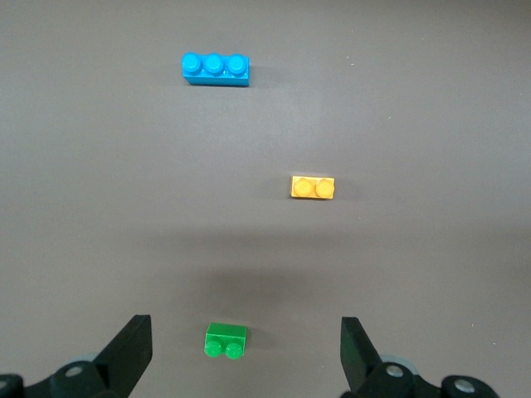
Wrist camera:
Input: Using screen coordinates where y increases downward, is the dy needed to move a cursor from the yellow block @ (304, 186) to the small green two-stud brick @ (224, 337) positive or negative?
Output: positive
Input: Should a hand pushing the blue brick @ (212, 70) toward the gripper rest on its right side, camera's view?
Output: no
Input: Which side of the yellow block @ (304, 186) is the inner side, facing the blue brick @ (212, 70), in the image, right or left?
Output: left
Input: Trimming the image upward from its lower edge, which of the small green two-stud brick @ (224, 337) or the yellow block @ (304, 186) is the last to be trimmed off?
Output: the yellow block
Input: To make the small green two-stud brick @ (224, 337)'s bounding box enclose the yellow block @ (304, 186) as well, do you extend it on the left or right side?
Output: right
